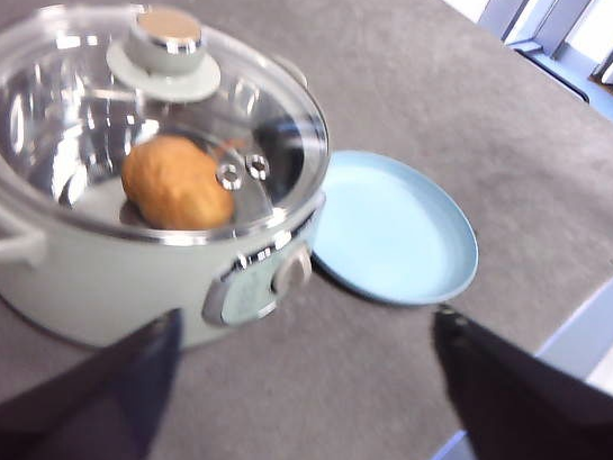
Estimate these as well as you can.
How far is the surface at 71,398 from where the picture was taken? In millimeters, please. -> 87 mm
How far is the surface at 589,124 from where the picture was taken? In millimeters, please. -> 863 mm
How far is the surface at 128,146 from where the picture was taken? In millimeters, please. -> 431 mm
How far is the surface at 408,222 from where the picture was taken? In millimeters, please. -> 551 mm
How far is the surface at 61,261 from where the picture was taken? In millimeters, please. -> 283 mm
